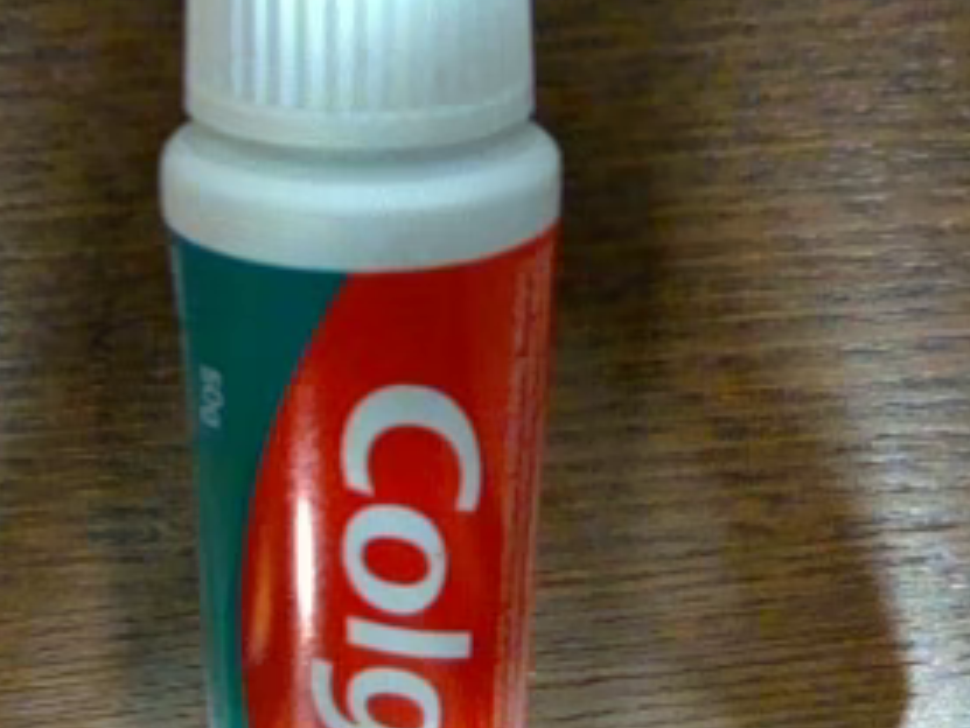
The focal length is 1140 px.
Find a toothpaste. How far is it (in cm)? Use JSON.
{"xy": [358, 169], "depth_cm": 5.6}
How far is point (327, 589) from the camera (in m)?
0.065
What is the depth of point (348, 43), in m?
0.054
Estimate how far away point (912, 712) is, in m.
0.097
